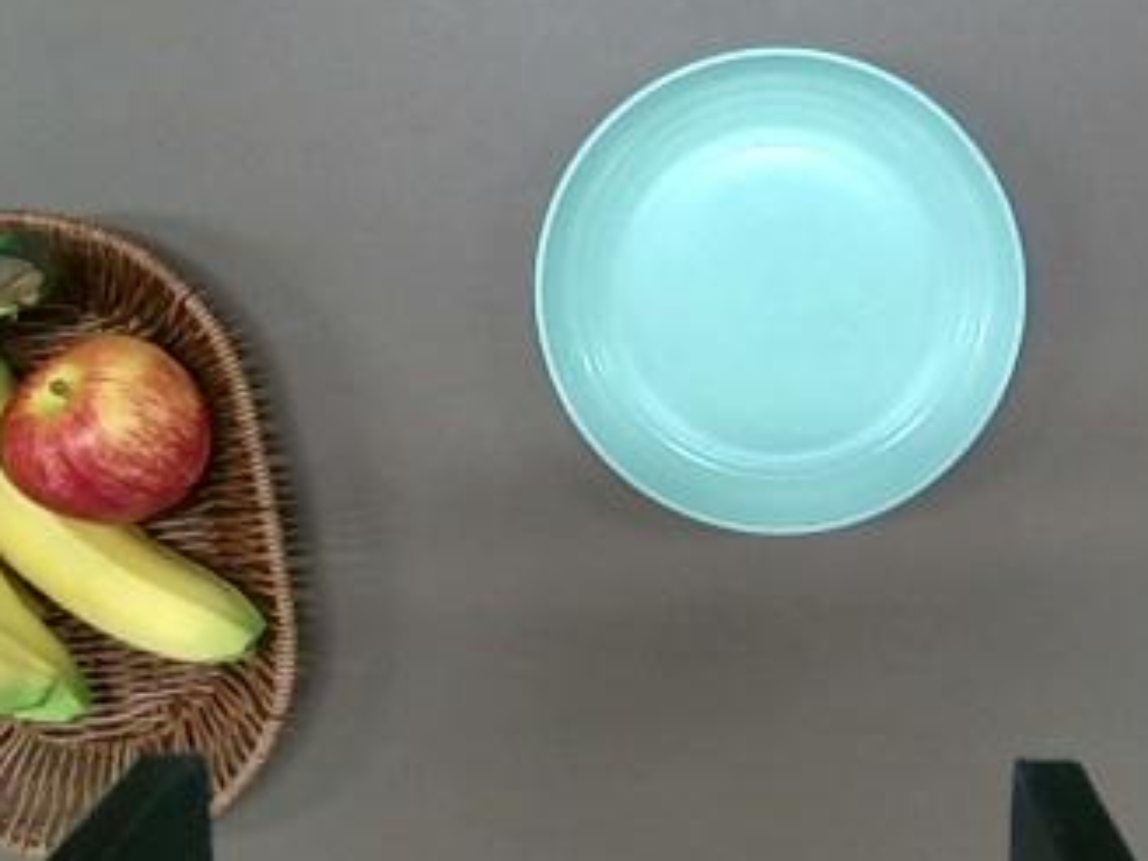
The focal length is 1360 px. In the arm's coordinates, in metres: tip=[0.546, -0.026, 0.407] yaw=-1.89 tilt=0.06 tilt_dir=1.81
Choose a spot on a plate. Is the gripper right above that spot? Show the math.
Plate: pixel (778, 267)
Spot straight below the gripper: (728, 304)
Gap right in the picture: about 0.021 m
Gap up in the picture: about 0.015 m
Picture right, in the arm's axes = (cos(yaw), sin(yaw)) = (cos(-1.89), sin(-1.89)) = (-0.314, -0.949)
Picture up, in the arm's axes = (-sin(yaw), cos(yaw)) = (0.949, -0.314)
Move = gap right * picture right + gap up * picture up = 0.021 * (-0.314, -0.949) + 0.015 * (0.949, -0.314) = (0.008, -0.025) m
Goal = tip + move = (0.546, -0.026) + (0.008, -0.025) = (0.554, -0.051) m
Length of the move = sqrt(0.008^2 + (-0.025)^2) = 0.026 m
Lined up (within 0.02 m)? 0.026 >= 0.02, so no
